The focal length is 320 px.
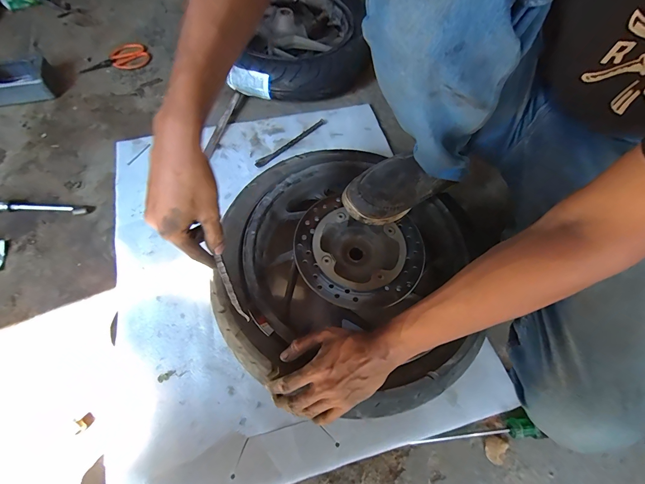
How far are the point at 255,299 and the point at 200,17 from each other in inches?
13.77

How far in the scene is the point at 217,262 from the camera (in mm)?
406

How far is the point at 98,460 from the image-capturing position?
1.591 ft

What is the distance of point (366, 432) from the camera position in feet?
1.646

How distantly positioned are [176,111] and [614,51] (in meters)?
0.363

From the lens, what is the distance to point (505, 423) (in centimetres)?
52.0

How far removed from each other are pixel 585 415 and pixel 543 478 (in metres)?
0.301

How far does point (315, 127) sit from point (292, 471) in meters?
0.701

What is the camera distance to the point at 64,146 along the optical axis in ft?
2.465

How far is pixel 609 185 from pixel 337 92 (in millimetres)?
733

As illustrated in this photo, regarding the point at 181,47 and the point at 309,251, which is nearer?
the point at 181,47

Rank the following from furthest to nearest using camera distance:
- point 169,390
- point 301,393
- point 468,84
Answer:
point 169,390
point 301,393
point 468,84

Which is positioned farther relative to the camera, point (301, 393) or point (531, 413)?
point (301, 393)

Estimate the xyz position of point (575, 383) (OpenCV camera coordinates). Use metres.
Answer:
(0.245, 0.137, 0.307)

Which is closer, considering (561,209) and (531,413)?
(561,209)

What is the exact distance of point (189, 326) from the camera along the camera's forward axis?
1.901 feet

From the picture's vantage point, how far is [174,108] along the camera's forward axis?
29.8 cm

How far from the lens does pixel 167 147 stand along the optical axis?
30.5cm

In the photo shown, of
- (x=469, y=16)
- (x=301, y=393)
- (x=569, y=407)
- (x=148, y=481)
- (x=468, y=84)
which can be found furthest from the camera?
(x=148, y=481)

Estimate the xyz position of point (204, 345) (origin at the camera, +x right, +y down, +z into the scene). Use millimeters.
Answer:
(-211, 185, 568)

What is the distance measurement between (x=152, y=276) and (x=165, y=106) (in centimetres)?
40.7

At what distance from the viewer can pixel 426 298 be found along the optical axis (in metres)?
0.374

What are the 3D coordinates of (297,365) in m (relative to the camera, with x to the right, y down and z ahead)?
(-0.035, 0.171, 0.438)
